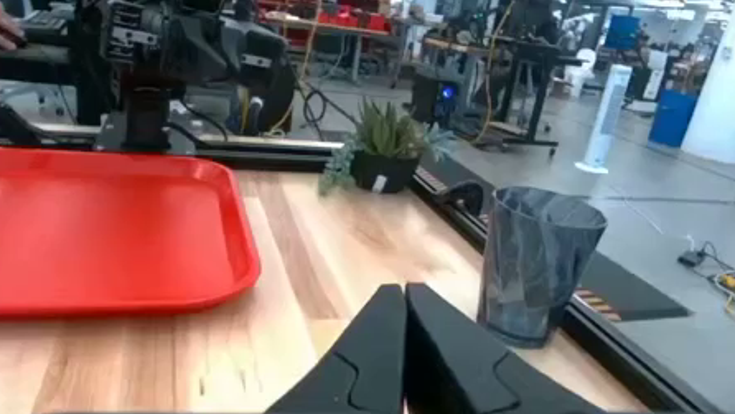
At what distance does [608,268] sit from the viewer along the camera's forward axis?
270.5 cm

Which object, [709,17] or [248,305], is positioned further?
[709,17]

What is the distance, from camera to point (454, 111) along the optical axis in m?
4.355

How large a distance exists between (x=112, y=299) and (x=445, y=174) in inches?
20.76

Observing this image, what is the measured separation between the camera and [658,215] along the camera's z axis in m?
3.643

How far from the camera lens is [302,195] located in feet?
2.205

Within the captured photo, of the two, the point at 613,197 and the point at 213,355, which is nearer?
the point at 213,355

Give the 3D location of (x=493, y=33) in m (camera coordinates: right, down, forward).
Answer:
(0.988, -1.361, 4.287)

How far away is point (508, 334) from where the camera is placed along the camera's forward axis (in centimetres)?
42.2

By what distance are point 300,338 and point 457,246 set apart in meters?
0.259

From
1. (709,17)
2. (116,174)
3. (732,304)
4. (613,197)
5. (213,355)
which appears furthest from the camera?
(709,17)

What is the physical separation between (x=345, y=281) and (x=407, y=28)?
4337mm

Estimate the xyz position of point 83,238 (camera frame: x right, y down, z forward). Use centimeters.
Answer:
(-25.3, 2.8, 46.5)

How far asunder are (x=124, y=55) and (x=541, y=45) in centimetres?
422.1

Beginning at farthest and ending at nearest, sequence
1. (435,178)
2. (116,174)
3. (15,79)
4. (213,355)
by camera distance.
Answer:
(15,79)
(435,178)
(116,174)
(213,355)

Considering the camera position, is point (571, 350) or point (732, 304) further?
point (732, 304)

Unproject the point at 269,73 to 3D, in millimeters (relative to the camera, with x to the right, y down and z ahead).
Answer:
(-108, -147, 590)

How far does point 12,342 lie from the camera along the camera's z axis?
32.9 centimetres

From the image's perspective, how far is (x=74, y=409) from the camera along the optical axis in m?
0.288

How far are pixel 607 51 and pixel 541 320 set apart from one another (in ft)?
17.169

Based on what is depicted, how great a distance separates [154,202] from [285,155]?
239 millimetres

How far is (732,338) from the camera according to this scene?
88.01 inches

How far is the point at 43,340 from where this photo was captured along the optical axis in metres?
0.336
